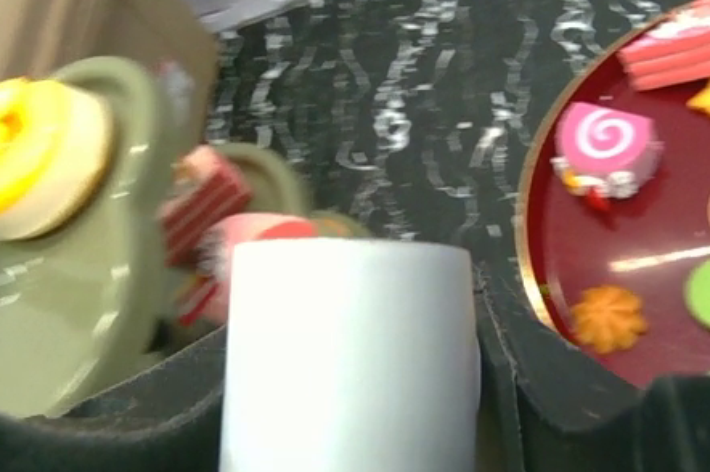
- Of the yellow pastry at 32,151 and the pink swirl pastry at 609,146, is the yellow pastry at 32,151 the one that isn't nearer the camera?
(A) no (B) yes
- (A) no
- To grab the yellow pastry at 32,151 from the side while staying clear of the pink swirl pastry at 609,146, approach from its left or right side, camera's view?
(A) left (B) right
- (A) left
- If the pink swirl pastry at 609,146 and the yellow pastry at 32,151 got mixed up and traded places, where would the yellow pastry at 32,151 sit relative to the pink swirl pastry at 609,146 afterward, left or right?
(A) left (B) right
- (B) right
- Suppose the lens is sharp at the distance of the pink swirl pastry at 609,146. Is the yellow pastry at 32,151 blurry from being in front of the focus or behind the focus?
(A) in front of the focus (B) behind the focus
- (A) in front of the focus
